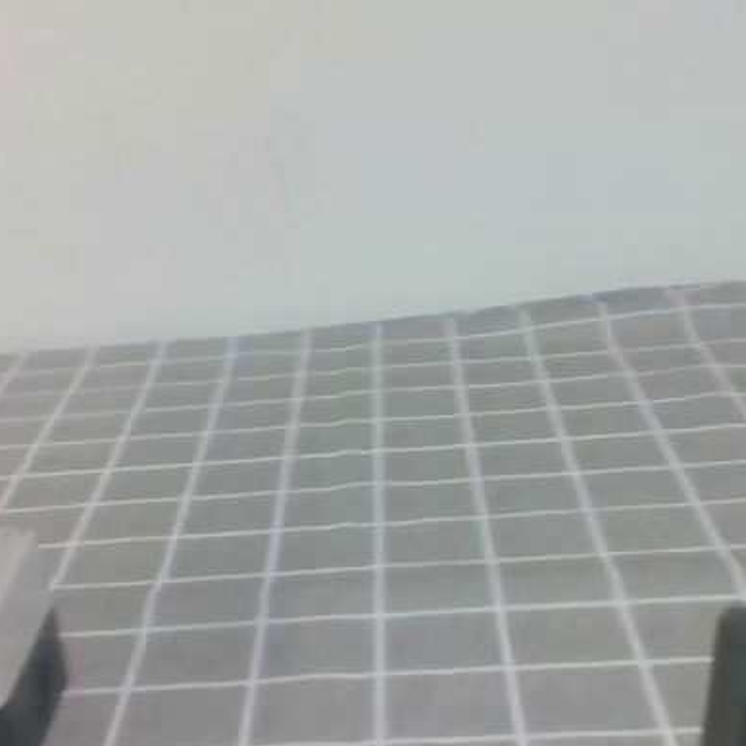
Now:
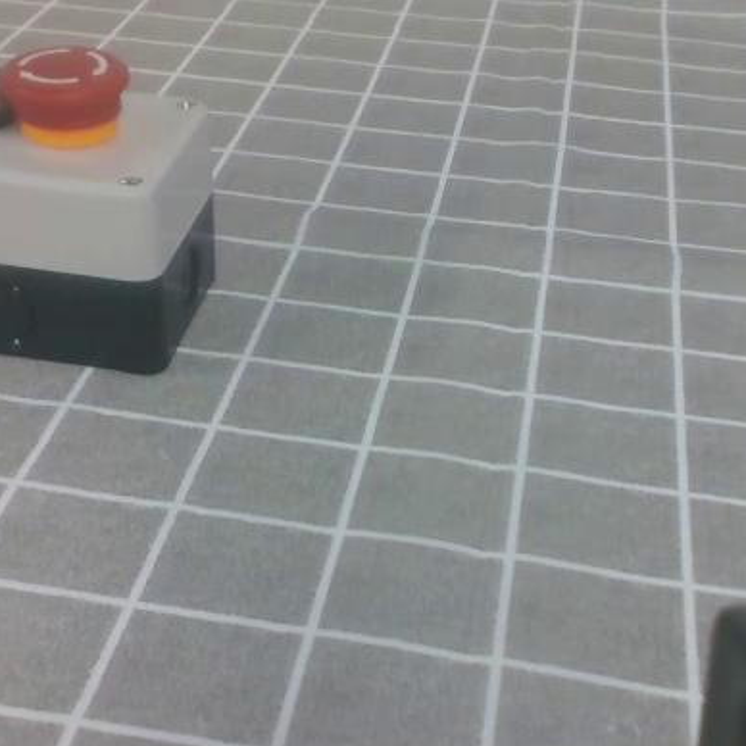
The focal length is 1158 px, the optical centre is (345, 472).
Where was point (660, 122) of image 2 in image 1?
[463, 443]
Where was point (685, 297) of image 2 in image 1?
[509, 612]
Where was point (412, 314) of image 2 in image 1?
[260, 678]
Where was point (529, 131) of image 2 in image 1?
[349, 473]
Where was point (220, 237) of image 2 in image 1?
[69, 634]
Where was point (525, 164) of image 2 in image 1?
[349, 506]
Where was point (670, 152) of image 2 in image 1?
[475, 471]
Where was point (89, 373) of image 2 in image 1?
out of view
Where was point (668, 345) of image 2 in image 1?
[499, 664]
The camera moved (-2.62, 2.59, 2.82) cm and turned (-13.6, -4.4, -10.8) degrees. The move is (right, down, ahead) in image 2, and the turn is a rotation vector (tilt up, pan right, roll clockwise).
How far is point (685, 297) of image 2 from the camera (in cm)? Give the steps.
In image 1: (509, 612)
Lens distortion: small
With the camera's turn undone = (509, 612) rotated by (13.6, 4.4, 10.8) degrees = (596, 375)
Disparity in x = 596 - 685 = -89 px
Pixels from centre = 596 - 345 = 251 px
Depth = (focal length * move right - pixels from centre * move ahead) / disparity = (1158 * (-2.62) - 251 * 2.82) / (-89) = (-3033.96 - 707.82) / (-89) = -3741.78 / (-89) = 42.0 cm
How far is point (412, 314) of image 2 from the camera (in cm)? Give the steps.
In image 1: (260, 678)
Lens distortion: small
With the camera's turn undone = (260, 678) rotated by (13.6, 4.4, 10.8) degrees = (339, 391)
Disparity in y = 391 - 314 = 77 px
Pixels from centre = 391 - 472 = -81 px
Depth = (focal length * move down - pixels from centre * move ahead) / disparity = (1158 * 2.59 - (-81) * 2.82) / 77 = (2999.22 - (-228.42)) / 77 = 3227.64 / 77 = 41.9 cm
